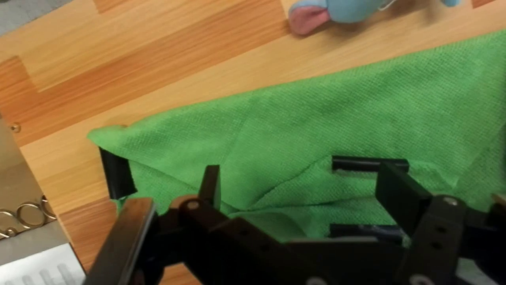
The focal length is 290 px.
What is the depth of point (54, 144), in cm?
24.1
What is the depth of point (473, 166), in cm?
21.2
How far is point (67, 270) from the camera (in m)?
0.265
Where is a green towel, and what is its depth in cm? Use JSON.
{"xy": [316, 118], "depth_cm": 21.2}
